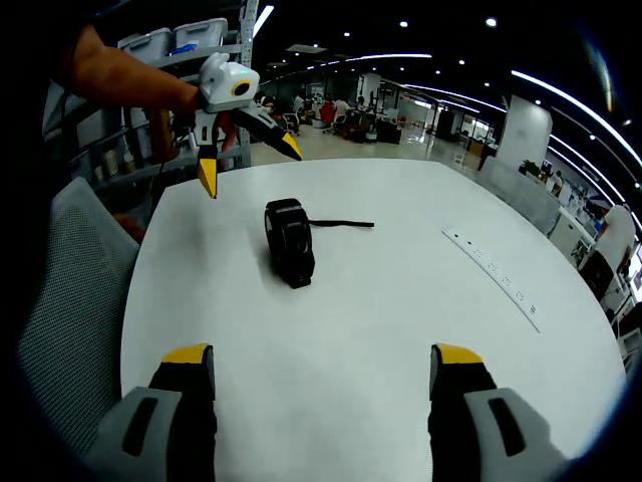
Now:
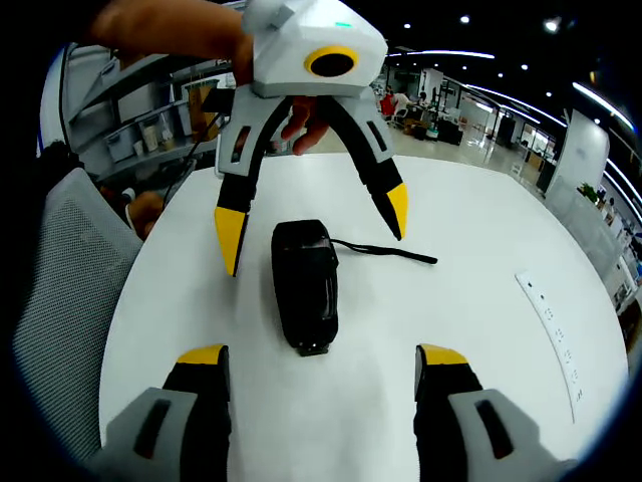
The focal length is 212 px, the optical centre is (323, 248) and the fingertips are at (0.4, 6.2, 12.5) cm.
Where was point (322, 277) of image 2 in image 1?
[302, 223]
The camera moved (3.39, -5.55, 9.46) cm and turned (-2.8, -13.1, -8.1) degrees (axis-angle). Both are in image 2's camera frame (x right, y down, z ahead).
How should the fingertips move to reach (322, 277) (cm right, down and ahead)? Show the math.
Same point in image 1: (302, 223)
Lens distortion: small
Without the rotation = (302, 223) rotated by (2.8, 13.1, 8.1) degrees = (355, 213)
Shift in y = 213 - 277 = -64 px
Pixels from centre = 213 - 248 = -35 px
Depth = (focal length × move down - pixels from centre × move ahead) / shift = (212 × (-5.55) - (-35) × 9.46) / (-64) = (-1176.6 - (-331.1)) / (-64) = -845.5 / (-64) = 13.2 cm
Right of the camera = (x - centre x) × depth / focal length = (322 - 323) × 13.2 / 212 = -0.1 cm
Down from the camera = (y - centre y) × depth / focal length = (277 - 248) × 13.2 / 212 = 1.8 cm
Offset = (right, down, depth) - fingertips = (-0.1, 1.8, 13.2) - (0.4, 6.2, 12.5) = (-0.5, -4.4, 0.7) cm
If I closed now, would that point be between the fingertips? no
